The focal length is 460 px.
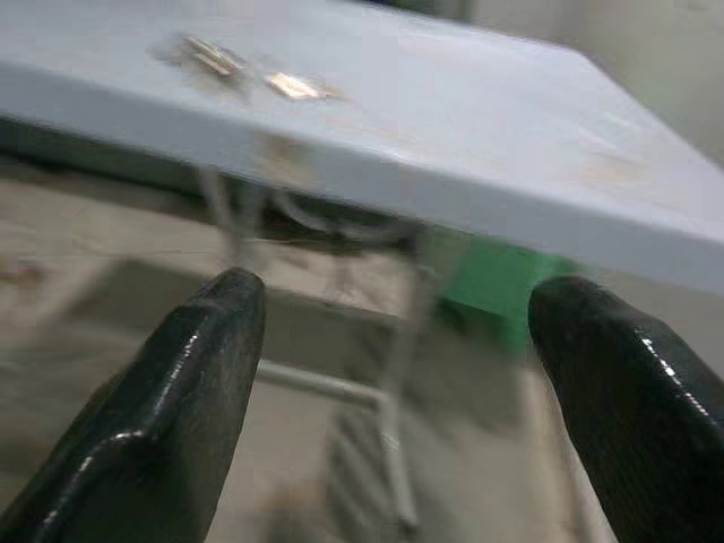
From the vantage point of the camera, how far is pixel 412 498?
2.813 ft

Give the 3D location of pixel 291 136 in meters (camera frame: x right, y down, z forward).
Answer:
(-0.042, -0.079, 0.279)

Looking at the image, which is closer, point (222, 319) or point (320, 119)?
point (222, 319)

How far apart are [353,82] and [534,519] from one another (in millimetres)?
863

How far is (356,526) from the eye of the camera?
0.814m

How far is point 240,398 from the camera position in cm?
8.4

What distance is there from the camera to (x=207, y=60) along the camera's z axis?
1.138ft

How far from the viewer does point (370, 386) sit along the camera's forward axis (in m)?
1.045

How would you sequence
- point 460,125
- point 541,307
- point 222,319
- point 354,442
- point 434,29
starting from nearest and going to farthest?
point 222,319
point 541,307
point 460,125
point 434,29
point 354,442

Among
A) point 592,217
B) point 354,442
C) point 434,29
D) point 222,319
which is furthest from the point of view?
point 354,442

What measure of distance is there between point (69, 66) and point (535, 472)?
1.016m

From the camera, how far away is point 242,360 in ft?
0.273

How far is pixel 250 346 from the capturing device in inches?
3.53

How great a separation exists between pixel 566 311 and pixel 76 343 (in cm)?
114.0

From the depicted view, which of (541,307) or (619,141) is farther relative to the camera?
(619,141)

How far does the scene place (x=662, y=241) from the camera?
27.8 centimetres

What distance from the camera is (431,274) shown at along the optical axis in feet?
2.649

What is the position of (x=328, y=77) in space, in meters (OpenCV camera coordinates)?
(-0.026, -0.157, 0.379)

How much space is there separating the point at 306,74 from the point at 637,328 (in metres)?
0.356

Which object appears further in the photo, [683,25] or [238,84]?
[683,25]

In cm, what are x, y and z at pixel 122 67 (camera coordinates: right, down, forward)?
(-16.2, -13.5, 31.0)

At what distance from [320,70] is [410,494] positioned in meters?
0.778

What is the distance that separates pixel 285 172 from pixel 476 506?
81.8 centimetres
